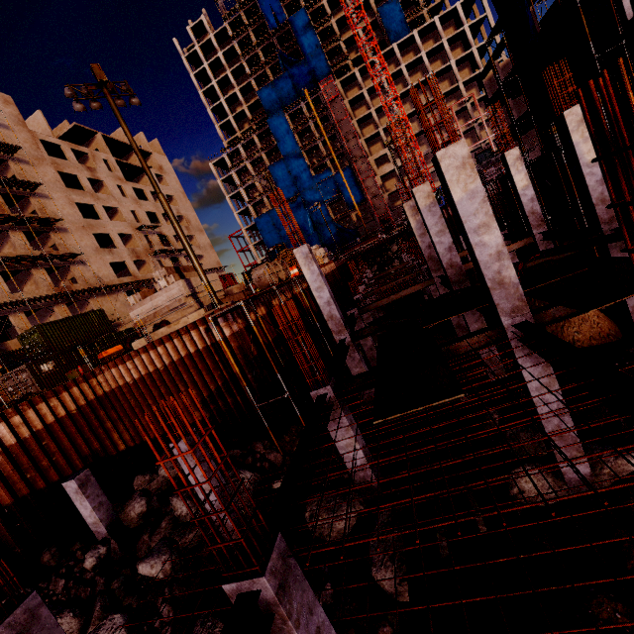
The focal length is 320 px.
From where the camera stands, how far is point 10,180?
3100 centimetres

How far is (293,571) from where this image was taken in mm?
4133

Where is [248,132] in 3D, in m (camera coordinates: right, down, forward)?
(-14.59, -39.16, 67.19)

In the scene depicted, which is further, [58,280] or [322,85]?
[322,85]

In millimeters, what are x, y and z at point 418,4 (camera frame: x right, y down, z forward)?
(20920, -64394, 65312)

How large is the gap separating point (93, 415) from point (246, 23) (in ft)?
274

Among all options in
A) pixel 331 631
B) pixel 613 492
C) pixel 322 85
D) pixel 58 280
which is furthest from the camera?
pixel 322 85

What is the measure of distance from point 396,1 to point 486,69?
41810mm

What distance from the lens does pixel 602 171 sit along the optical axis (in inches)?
102

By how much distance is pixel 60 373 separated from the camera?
80.7ft

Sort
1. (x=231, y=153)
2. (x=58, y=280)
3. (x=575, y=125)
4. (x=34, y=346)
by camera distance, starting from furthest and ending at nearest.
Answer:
(x=231, y=153)
(x=58, y=280)
(x=34, y=346)
(x=575, y=125)

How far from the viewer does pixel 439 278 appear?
16734 millimetres

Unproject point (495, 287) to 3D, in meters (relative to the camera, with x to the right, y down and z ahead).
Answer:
(3.99, -0.65, 7.08)

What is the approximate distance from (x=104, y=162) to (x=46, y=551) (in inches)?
2123

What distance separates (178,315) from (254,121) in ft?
223

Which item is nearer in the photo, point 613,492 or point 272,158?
point 613,492

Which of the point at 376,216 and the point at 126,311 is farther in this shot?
the point at 376,216

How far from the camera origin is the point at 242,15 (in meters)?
65.8

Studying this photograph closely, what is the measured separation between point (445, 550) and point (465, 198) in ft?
25.4

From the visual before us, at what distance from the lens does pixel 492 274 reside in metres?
7.03

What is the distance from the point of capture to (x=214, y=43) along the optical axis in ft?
228

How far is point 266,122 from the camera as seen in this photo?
66.9 meters

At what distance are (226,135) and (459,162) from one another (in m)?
85.7
